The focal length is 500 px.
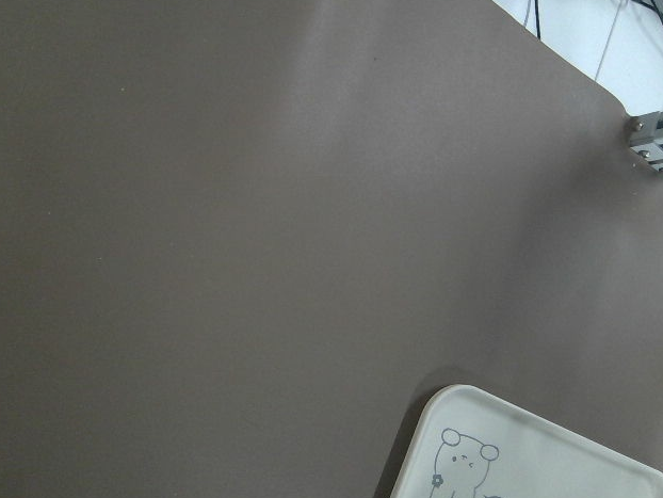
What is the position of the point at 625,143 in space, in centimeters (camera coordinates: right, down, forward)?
(27.3, -9.8, 46.0)

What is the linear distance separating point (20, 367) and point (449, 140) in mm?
318

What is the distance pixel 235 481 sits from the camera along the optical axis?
12.35 inches

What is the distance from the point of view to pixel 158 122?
0.30m

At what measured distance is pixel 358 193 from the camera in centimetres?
34.9

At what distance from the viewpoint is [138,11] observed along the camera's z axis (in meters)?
0.29

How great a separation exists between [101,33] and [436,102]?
230mm

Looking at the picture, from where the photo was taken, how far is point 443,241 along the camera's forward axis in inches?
14.90

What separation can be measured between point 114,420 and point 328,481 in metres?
0.15

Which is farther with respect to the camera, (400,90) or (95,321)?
(400,90)

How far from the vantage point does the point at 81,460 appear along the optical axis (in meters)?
0.28

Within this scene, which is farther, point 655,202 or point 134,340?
point 655,202

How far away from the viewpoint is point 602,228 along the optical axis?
44.8cm

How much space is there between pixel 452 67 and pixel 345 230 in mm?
156

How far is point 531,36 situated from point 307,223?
0.26 m

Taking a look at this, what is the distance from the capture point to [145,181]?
293 millimetres

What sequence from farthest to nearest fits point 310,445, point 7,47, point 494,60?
1. point 494,60
2. point 310,445
3. point 7,47

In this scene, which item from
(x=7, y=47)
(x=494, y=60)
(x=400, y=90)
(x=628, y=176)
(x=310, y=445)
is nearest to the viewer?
(x=7, y=47)

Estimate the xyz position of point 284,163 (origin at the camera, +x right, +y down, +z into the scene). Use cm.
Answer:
(-3.1, -5.6, 32.7)

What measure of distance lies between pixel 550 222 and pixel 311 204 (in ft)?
0.71

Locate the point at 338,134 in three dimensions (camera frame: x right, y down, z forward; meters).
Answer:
(0.005, -0.079, 0.343)

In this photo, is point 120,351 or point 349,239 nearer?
point 120,351

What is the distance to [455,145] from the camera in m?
0.38
